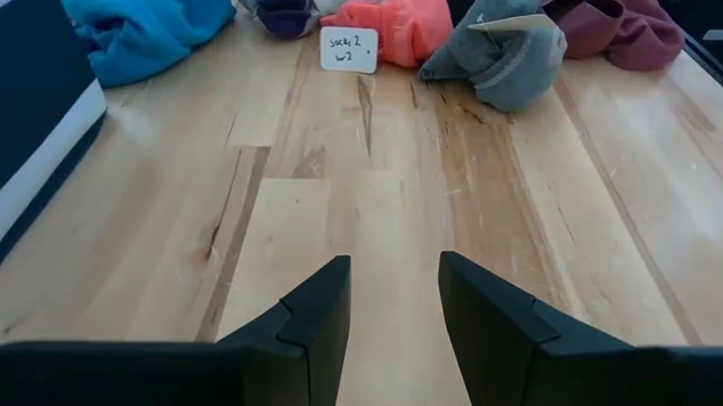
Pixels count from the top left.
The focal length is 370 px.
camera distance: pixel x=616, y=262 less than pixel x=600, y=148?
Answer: Yes.
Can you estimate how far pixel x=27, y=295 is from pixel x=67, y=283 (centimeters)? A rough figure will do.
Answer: My estimate is 2 cm.
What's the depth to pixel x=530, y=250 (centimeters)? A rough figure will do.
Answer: The camera is 21 cm from pixel x=530, y=250.
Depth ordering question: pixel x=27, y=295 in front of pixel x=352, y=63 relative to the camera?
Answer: Yes.
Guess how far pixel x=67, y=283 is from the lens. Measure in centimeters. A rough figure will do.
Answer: Maybe 20 cm.
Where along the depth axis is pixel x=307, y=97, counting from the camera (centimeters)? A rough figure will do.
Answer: Roughly 30 cm.
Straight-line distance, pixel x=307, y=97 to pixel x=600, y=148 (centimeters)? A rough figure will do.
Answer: ~22 cm
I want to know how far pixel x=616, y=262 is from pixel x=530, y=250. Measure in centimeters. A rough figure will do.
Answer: roughly 5 cm
